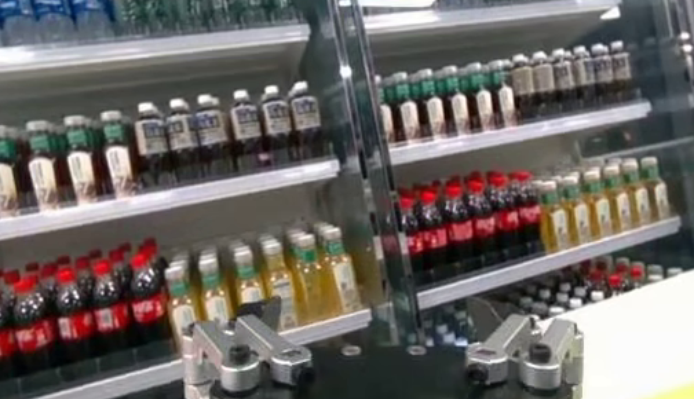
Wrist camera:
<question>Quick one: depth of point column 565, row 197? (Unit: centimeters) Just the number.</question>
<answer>125.6</answer>
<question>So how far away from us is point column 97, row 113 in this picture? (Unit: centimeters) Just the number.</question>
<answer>125.4</answer>
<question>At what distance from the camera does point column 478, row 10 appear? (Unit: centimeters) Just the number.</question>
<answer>120.1</answer>
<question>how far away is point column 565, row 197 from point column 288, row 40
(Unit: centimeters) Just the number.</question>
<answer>86.1</answer>
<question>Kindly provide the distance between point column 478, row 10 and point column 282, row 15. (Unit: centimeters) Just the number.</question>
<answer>52.4</answer>
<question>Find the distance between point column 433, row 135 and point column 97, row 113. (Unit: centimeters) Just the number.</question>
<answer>92.9</answer>
